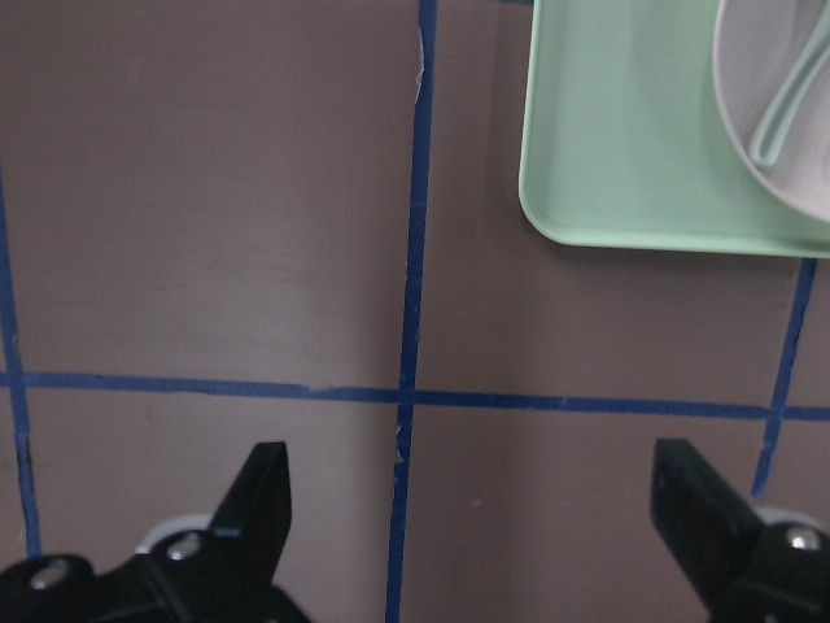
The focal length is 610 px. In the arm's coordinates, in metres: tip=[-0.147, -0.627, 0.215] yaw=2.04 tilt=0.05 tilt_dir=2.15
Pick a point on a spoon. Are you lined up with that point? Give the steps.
Spoon: at (768, 139)
Going straight down, the gripper lands at: (434, 305)
Offset right in the image: about 0.188 m
Offset up in the image: about 0.092 m
Image right, in the arm's axes = (cos(yaw), sin(yaw)) = (cos(2.04), sin(2.04)) = (-0.452, 0.892)
Image up, in the arm's axes = (-sin(yaw), cos(yaw)) = (-0.892, -0.452)
Move = offset right * image right + offset up * image up = 0.188 * (-0.452, 0.892) + 0.092 * (-0.892, -0.452) = (-0.167, 0.126) m
Target = tip + move = (-0.147, -0.627) + (-0.167, 0.126) = (-0.314, -0.501) m
Distance to move = sqrt((-0.167)^2 + 0.126^2) = 0.209 m
Lined up (within 0.02 m)? 0.209 >= 0.02, so no
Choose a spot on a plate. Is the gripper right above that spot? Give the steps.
Plate: at (761, 35)
Going straight down, the gripper lands at: (434, 305)
Offset right in the image: about 0.180 m
Offset up in the image: about 0.147 m
Image right, in the arm's axes = (cos(yaw), sin(yaw)) = (cos(2.04), sin(2.04)) = (-0.452, 0.892)
Image up, in the arm's axes = (-sin(yaw), cos(yaw)) = (-0.892, -0.452)
Move = offset right * image right + offset up * image up = 0.180 * (-0.452, 0.892) + 0.147 * (-0.892, -0.452) = (-0.212, 0.094) m
Target = tip + move = (-0.147, -0.627) + (-0.212, 0.094) = (-0.359, -0.533) m
Distance to move = sqrt((-0.212)^2 + 0.094^2) = 0.232 m
Lined up (within 0.02 m)? 0.232 >= 0.02, so no
